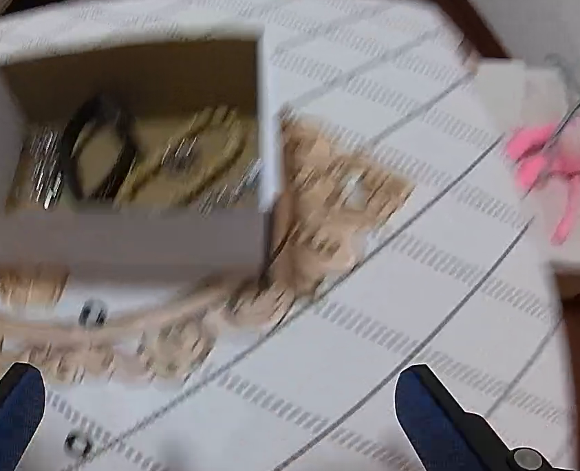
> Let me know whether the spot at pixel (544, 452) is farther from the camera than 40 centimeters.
No.
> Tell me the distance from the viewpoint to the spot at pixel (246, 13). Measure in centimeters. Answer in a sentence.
Along the camera's viewing axis, the spot at pixel (246, 13) is 33.9 centimeters out.
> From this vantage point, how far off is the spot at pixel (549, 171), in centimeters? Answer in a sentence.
From the lens, the spot at pixel (549, 171) is about 60.8 centimeters away.
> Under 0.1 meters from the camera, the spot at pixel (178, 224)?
No.
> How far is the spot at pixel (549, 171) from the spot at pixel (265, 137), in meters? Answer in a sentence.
Taking depth into account, the spot at pixel (549, 171) and the spot at pixel (265, 137) are 0.623 meters apart.
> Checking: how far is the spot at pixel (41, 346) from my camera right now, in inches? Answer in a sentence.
From the lens, the spot at pixel (41, 346) is about 7.6 inches away.
